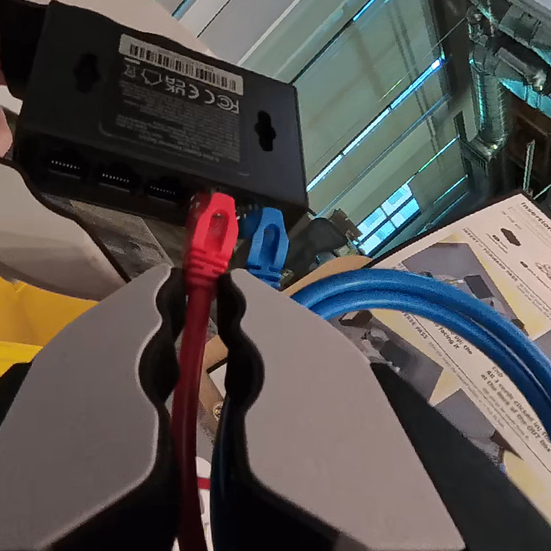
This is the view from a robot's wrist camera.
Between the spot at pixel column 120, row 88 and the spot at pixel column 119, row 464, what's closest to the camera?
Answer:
That's the spot at pixel column 119, row 464.
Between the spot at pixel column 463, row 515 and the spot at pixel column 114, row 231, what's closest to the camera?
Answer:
That's the spot at pixel column 463, row 515.
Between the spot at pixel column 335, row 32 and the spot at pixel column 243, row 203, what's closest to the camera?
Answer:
That's the spot at pixel column 243, row 203.
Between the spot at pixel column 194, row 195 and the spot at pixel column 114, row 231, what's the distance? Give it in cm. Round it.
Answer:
Straight line: 325 cm.
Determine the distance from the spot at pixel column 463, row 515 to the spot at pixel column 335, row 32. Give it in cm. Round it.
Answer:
Approximately 489 cm.
